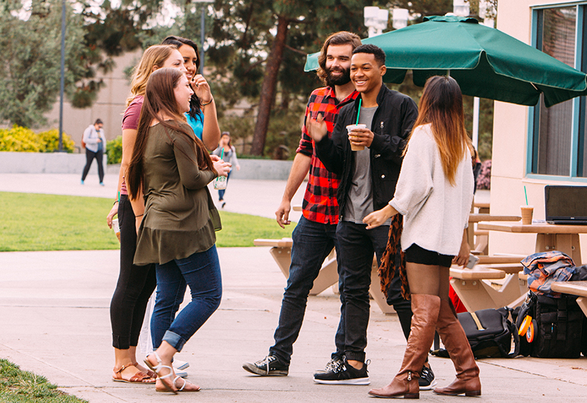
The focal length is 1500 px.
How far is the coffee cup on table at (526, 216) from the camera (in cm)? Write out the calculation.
Edge pixels: (526, 205), (526, 224)
Physical size ~ 16.8 cm
Size in the image = 224 - 205 = 19 px
Distance from the camera = focal length * physical size / size in the image = 1500 * 16.8 / 19 = 1326.3 cm
